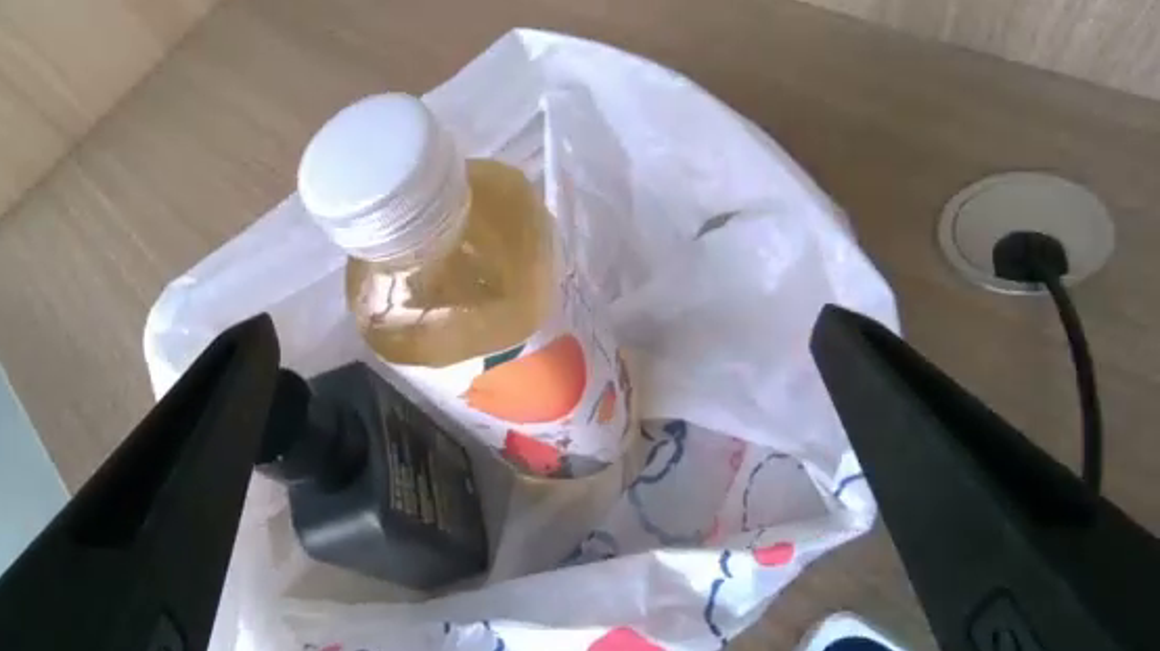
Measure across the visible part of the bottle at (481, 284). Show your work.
True size ≈ 6.0 cm
Endpoints: (369, 344), (556, 245)
Size in the image = √((556 - 369)² + (344 - 245)²) = 212 px
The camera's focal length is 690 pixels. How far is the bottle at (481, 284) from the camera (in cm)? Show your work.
Distance = focal length · true size / size in the image = 690 · 6.0 / 212 = 19.5 cm
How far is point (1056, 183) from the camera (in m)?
0.30
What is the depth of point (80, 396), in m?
0.43
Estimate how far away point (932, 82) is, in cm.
33.2
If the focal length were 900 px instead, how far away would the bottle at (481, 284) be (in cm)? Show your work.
Distance = focal length · true size / size in the image = 900 · 6.0 / 212 = 25.5 cm
